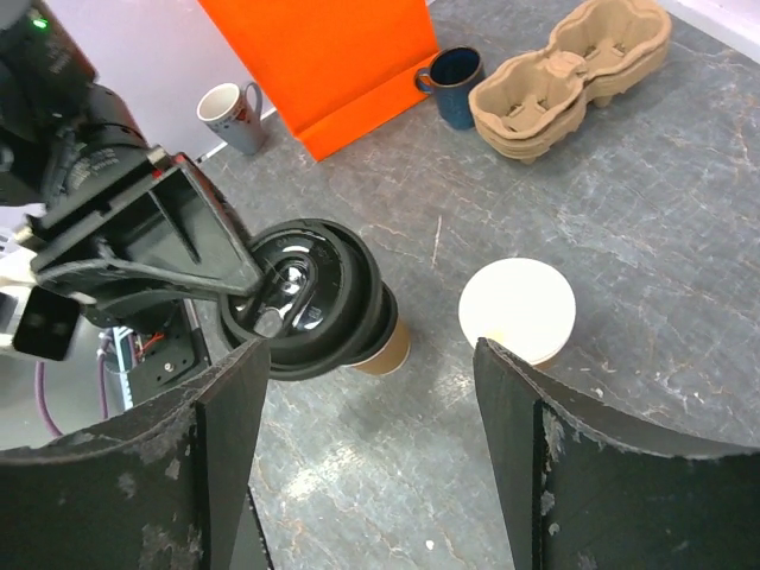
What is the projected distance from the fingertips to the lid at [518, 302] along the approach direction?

Something like 5.8 inches.

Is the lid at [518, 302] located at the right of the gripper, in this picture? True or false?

True.

